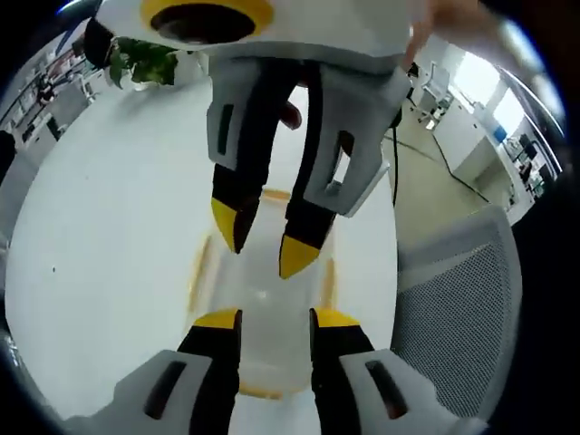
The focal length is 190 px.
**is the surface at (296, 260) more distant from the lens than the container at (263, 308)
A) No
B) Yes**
A)

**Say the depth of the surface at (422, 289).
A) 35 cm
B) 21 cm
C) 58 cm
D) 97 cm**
B)

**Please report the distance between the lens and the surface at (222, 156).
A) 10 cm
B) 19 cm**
A)

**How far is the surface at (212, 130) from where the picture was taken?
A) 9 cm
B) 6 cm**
A)

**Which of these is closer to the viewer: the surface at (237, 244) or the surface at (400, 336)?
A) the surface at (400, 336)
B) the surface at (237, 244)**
B)

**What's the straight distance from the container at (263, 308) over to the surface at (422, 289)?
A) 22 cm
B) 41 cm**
A)

